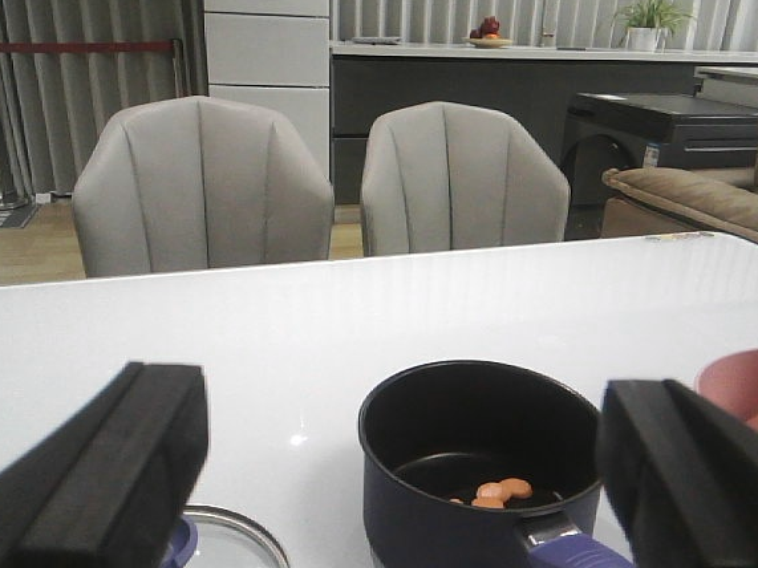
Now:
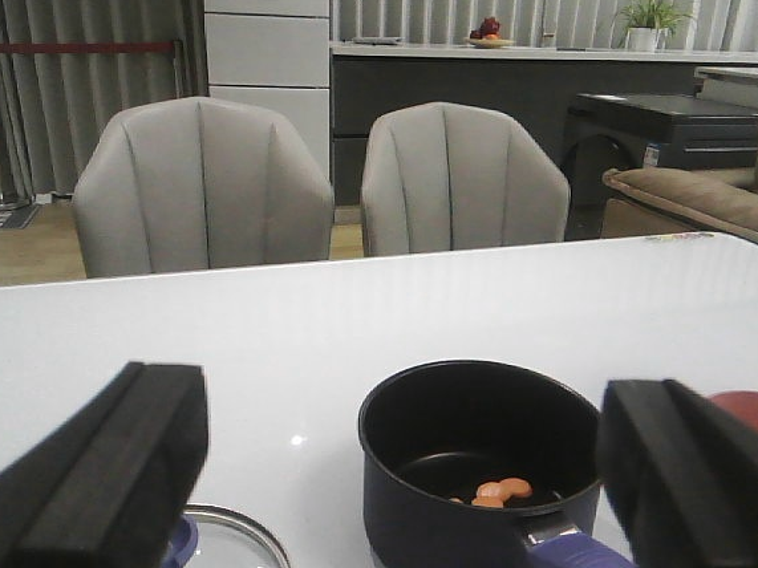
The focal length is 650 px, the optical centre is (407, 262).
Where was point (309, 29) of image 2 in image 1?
[309, 29]
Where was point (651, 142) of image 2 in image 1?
[650, 142]
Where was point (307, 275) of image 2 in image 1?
[307, 275]
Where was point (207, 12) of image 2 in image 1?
[207, 12]
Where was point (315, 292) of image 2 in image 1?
[315, 292]
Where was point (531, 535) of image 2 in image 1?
[532, 536]
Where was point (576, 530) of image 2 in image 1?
[577, 530]
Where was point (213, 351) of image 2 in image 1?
[213, 350]
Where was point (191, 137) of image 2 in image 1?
[191, 136]
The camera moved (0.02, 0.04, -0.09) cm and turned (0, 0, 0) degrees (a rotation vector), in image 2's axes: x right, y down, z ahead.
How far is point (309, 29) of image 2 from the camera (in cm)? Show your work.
Match in image 1: (309, 29)
Lens distortion: small
Corrected for the turn = (309, 29) rotated by (0, 0, 0) degrees = (309, 29)
Shift in x = 309 - 309 = 0 px, too small to triangulate
Depth: about 310.8 cm
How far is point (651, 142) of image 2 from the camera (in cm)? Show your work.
Match in image 1: (650, 142)
Lens distortion: small
Corrected for the turn = (650, 142) rotated by (0, 0, 0) degrees = (650, 142)
Shift in x = 650 - 651 = -1 px, too small to triangulate
Depth: about 210.6 cm
